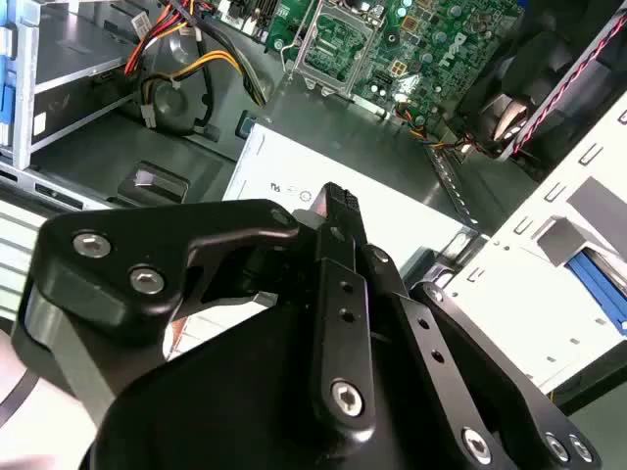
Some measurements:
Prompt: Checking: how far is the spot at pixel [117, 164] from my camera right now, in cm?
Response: About 27.8 centimetres from the camera.

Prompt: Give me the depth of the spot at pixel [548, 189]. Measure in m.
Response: Estimated at 0.188 metres.

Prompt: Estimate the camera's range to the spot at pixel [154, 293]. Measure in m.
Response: It's about 0.069 metres away.

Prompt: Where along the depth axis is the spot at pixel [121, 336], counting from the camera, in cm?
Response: 6.8 centimetres, roughly.

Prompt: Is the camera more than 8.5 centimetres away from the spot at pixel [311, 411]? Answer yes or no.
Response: No.

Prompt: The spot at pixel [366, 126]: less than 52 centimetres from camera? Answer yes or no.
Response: Yes.

